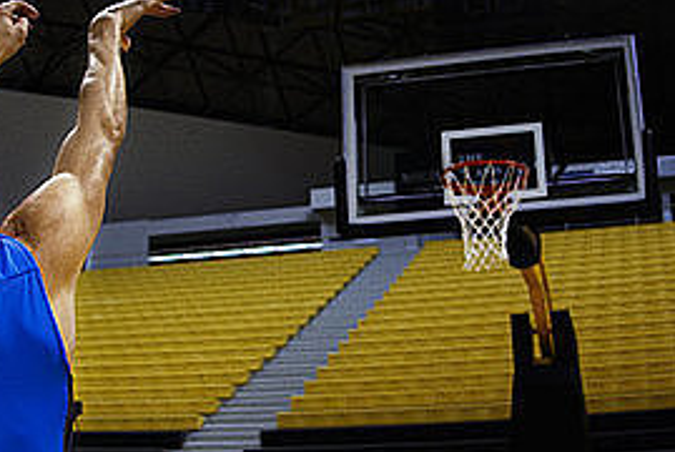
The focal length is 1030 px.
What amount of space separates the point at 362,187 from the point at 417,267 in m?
6.12

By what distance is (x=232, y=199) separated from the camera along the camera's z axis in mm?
20561

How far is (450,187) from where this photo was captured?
977 cm

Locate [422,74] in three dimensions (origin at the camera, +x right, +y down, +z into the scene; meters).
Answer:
(0.90, -1.60, 10.79)

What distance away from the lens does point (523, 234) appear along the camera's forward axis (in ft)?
18.4

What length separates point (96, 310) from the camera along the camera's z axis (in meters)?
16.8

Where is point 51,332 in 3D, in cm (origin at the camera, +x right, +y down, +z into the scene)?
(-32, 12, 115)

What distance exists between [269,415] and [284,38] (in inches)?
385

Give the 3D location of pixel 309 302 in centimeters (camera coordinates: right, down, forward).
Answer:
(-41, 116, 1562)

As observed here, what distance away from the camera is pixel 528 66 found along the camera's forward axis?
1070 cm

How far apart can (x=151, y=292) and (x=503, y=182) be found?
862cm

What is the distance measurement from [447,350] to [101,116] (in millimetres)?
11385

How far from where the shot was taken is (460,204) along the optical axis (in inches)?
385

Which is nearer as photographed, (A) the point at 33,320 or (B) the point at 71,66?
(A) the point at 33,320

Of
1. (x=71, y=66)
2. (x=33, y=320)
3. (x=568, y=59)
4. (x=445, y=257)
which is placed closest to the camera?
(x=33, y=320)

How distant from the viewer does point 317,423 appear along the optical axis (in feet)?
36.1

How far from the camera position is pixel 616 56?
10.6 m

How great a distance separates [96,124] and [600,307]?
1232cm

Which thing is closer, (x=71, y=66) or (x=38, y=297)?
(x=38, y=297)

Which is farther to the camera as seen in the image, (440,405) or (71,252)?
(440,405)

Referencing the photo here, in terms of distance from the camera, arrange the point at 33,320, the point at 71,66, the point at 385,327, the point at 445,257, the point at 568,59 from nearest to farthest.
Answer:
the point at 33,320, the point at 568,59, the point at 385,327, the point at 445,257, the point at 71,66

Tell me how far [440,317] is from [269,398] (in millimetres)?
2801

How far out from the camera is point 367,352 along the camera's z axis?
12913 mm
